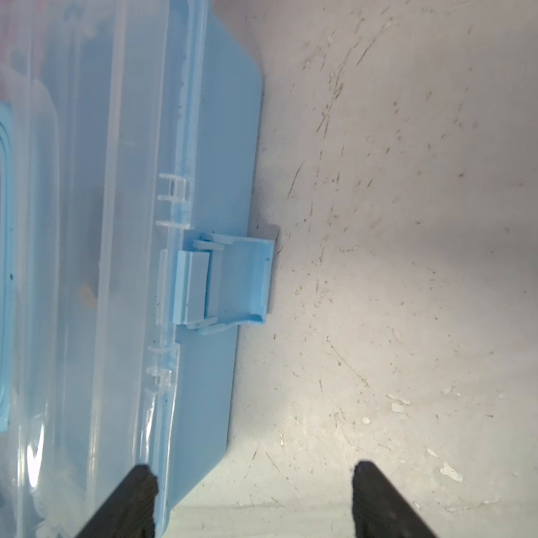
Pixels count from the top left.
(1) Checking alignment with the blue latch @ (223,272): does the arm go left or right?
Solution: left
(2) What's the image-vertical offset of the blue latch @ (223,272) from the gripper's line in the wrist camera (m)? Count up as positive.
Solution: 0.02
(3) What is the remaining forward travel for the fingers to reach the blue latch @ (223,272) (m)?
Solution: 0.09
